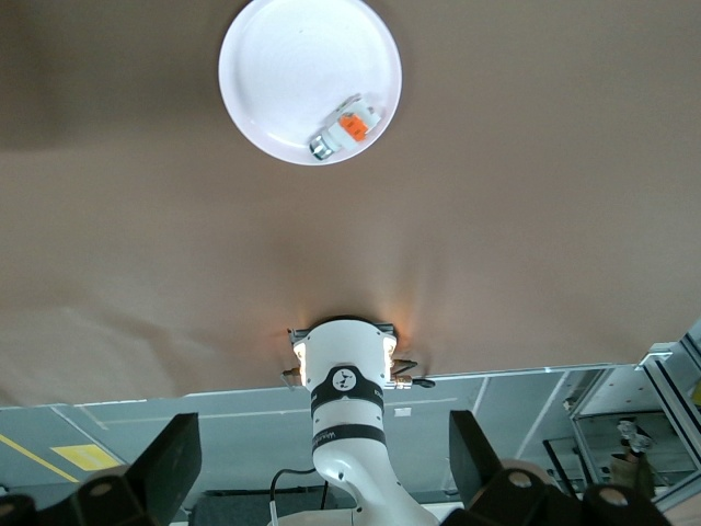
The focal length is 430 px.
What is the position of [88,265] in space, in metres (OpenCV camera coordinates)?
(-0.388, 0.002, 0.617)

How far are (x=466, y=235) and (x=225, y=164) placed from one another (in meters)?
0.34

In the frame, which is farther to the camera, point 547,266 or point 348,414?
point 547,266

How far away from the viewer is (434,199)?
566mm

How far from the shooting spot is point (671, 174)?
55.5 centimetres

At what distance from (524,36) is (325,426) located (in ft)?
1.82

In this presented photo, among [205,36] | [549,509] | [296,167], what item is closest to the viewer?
[549,509]

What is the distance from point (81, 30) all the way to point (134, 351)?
22.08 inches

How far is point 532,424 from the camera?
2.96m

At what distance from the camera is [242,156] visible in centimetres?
50.4

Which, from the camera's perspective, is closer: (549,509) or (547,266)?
(549,509)

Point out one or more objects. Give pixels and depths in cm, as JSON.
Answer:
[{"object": "pink plate", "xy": [285, 66], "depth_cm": 43.0}]

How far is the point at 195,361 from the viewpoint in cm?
81.3

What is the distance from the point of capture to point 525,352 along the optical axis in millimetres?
854

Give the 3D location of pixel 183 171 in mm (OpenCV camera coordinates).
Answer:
(-206, -114, 514)

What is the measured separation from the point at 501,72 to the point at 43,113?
49.4 centimetres

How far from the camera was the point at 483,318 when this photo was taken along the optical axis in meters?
0.76

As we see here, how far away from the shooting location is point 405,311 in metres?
0.73
